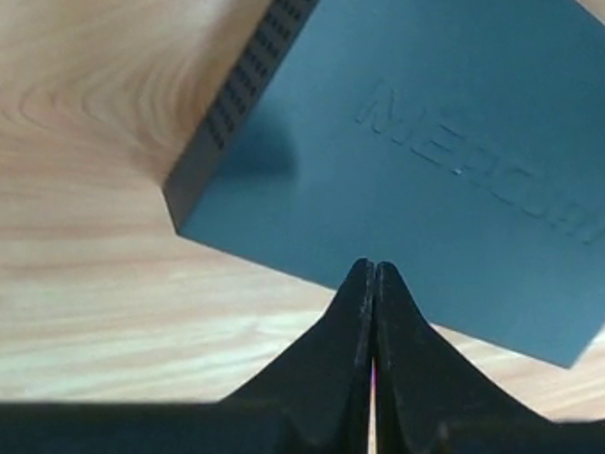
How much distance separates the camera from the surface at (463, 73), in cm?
around 16.9 cm

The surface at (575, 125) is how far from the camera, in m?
around 0.189 m

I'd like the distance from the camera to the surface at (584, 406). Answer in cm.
around 31.0 cm

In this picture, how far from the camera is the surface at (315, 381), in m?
around 0.086 m

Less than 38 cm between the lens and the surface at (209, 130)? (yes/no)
yes

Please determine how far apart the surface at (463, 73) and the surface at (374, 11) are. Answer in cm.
around 3.0 cm

